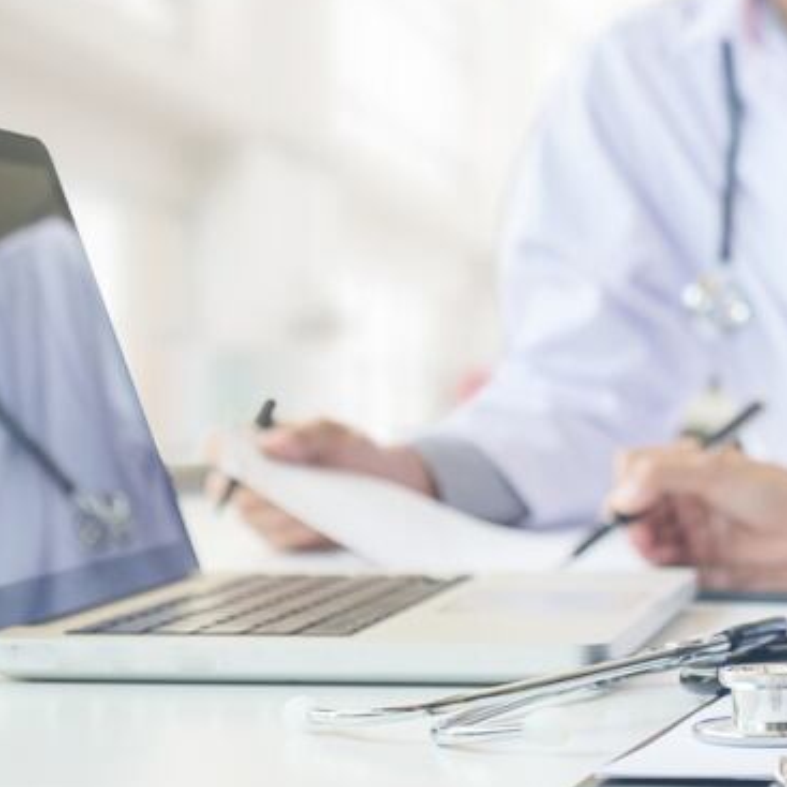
larger camera distance the stethoscope on desk at pixel column 717, row 670 or the laptop keyboard = The laptop keyboard
